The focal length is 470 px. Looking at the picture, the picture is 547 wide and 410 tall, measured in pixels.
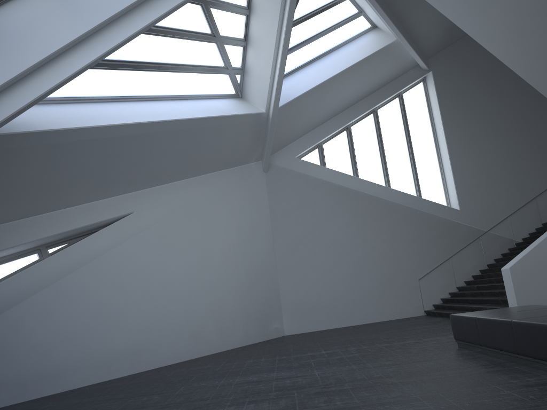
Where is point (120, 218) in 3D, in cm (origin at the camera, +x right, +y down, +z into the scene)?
(-364, 33, 1131)

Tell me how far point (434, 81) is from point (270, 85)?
28.1ft

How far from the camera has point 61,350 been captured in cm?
899

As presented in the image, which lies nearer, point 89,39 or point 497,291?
point 89,39

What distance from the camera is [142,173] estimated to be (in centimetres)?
1150

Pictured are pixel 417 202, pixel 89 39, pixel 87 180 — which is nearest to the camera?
pixel 89 39

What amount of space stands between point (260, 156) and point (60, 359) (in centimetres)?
943

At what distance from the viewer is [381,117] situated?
19060 millimetres

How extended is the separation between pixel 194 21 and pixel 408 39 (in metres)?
8.83

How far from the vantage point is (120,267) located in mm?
10560

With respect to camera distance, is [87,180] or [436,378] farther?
[87,180]

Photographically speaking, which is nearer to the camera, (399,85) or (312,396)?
(312,396)

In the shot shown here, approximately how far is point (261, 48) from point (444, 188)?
9.81 metres

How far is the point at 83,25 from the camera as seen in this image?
7.90 m

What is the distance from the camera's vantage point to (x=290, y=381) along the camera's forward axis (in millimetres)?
7002

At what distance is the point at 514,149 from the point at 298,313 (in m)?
11.6

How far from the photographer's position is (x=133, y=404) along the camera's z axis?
21.9ft

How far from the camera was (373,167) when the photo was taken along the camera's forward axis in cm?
1846

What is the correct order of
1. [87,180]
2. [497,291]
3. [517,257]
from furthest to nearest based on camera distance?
[497,291] → [517,257] → [87,180]

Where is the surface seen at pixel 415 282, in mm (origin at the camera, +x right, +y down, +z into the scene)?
(5140, 2817, 17168)

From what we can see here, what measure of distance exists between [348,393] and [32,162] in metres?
6.81

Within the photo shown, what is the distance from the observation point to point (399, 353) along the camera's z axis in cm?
842

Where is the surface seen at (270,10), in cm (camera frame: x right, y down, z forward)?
(-9, -521, 1271)
